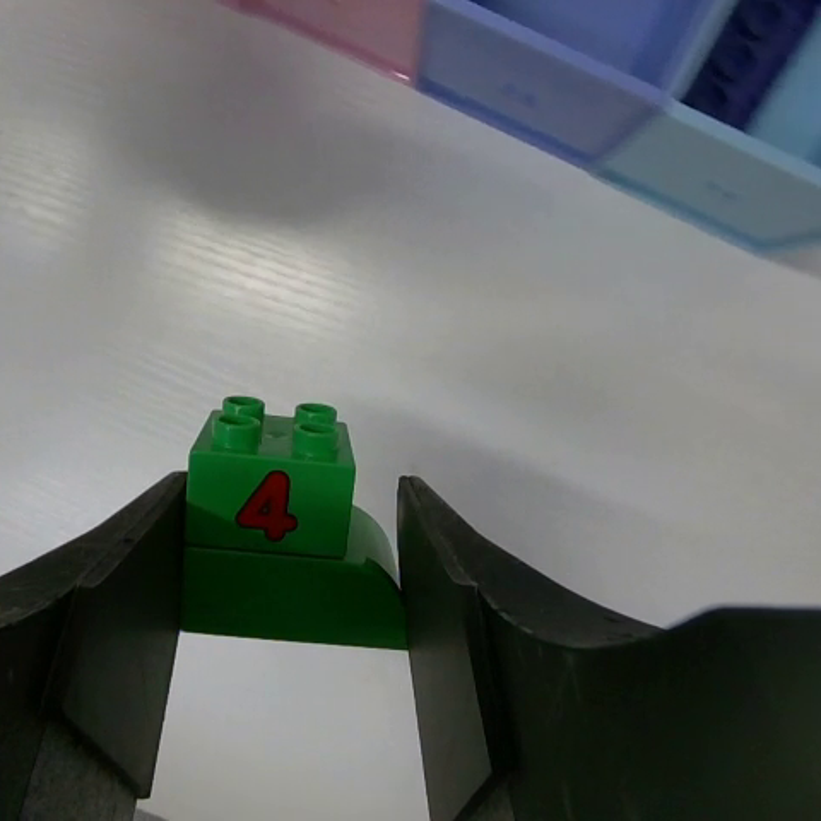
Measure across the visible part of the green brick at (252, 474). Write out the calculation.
Actual span ~ 3.1 cm
Opposite edges: (188, 469), (353, 483)
Span in pixels = sqrt((353 - 188)**2 + (483 - 469)**2) = 166 px
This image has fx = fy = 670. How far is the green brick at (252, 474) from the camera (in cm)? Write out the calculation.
Depth = focal length * actual span / span in pixels = 670 * 3.1 / 166 = 12.5 cm
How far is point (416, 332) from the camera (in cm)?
27.1
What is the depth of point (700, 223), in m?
0.255
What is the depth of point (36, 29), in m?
0.273
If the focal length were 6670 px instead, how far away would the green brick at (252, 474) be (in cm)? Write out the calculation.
Depth = focal length * actual span / span in pixels = 6670 * 3.1 / 166 = 124.6 cm
